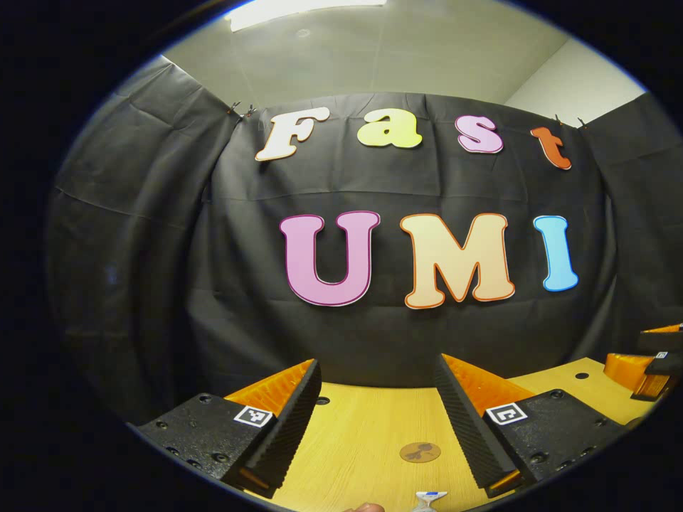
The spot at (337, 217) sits 61.6cm from the camera.
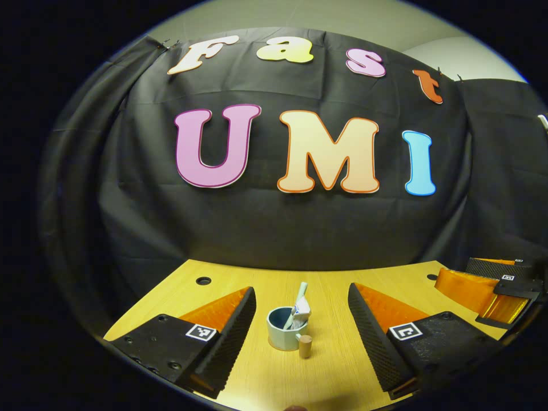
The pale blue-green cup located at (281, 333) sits 23.6cm from the camera.
